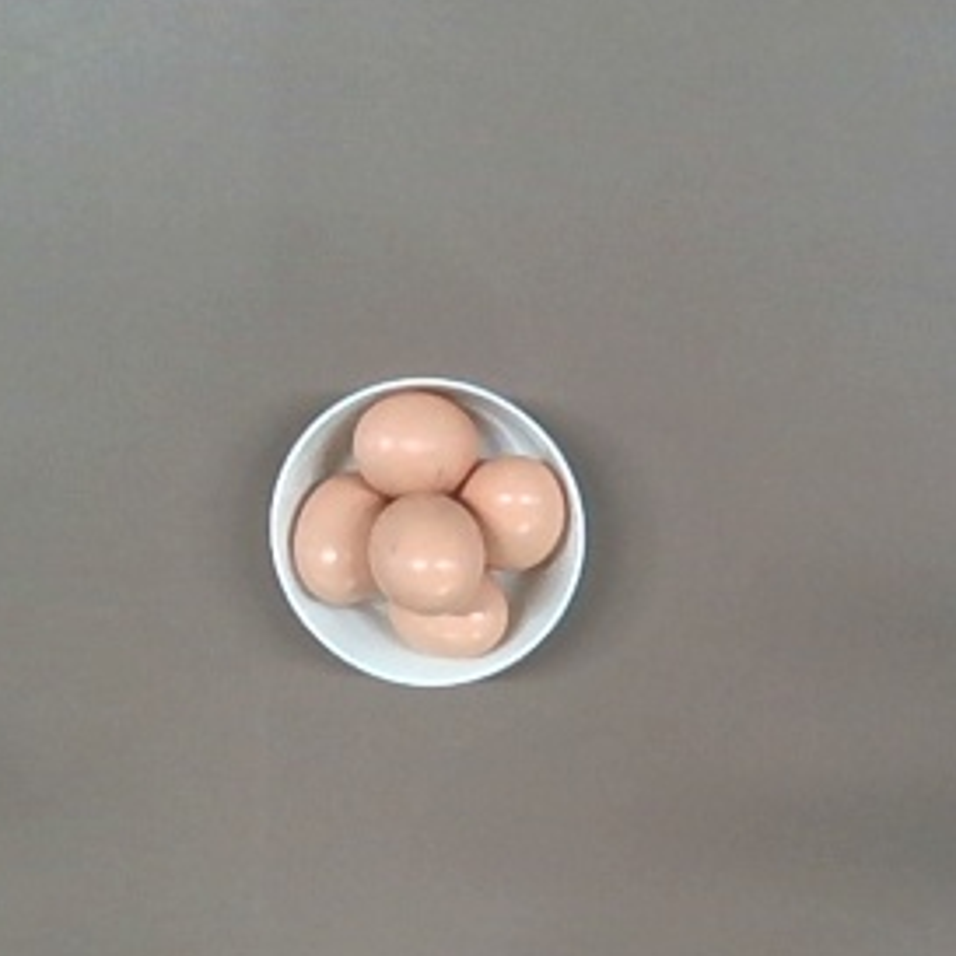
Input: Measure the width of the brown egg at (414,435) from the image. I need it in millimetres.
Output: 46mm.
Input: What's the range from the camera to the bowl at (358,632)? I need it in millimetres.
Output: 536mm.
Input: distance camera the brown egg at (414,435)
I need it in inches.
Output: 19.7in.
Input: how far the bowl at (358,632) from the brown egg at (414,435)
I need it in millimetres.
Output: 84mm.
